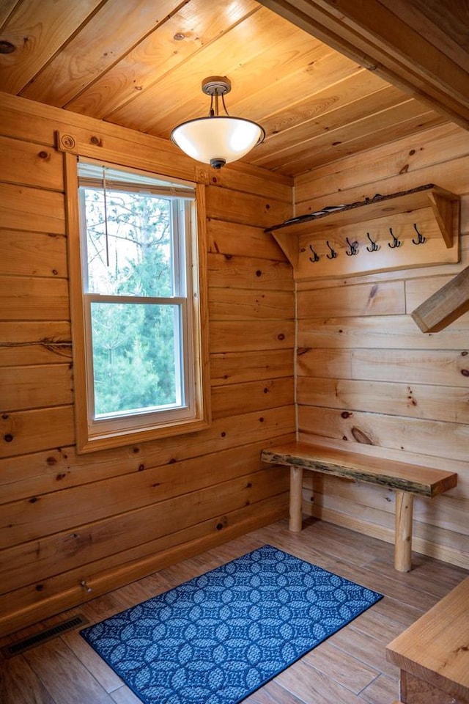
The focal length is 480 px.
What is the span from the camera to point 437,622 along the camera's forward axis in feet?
4.93

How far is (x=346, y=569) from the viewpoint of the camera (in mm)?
2557

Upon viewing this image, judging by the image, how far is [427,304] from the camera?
1067 millimetres

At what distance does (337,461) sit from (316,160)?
1.83 m

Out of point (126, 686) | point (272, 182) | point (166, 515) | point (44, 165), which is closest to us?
point (126, 686)

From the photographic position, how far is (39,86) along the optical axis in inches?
79.2

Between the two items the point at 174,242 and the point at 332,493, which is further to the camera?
the point at 332,493

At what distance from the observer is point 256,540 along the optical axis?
2.92 meters

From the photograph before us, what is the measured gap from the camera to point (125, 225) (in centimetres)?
248

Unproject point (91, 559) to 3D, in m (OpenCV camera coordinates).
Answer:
(-0.70, 1.01, 2.36)

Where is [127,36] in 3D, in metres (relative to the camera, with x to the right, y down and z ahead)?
(-0.37, -1.09, 1.66)

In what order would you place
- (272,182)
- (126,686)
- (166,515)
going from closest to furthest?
1. (126,686)
2. (166,515)
3. (272,182)

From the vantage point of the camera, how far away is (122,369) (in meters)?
2.49

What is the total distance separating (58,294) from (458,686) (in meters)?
2.04

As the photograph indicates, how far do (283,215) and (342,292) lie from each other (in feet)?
2.23

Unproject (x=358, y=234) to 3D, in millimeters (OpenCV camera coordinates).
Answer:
(748, -708, 2904)

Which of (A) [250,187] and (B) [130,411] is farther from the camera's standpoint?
(A) [250,187]

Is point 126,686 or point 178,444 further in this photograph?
point 178,444

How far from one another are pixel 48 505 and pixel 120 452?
0.41m

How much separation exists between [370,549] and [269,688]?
1.21 m

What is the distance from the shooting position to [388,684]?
1.74m

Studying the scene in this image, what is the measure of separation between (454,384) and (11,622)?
2382 millimetres

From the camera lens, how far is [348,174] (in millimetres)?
2961
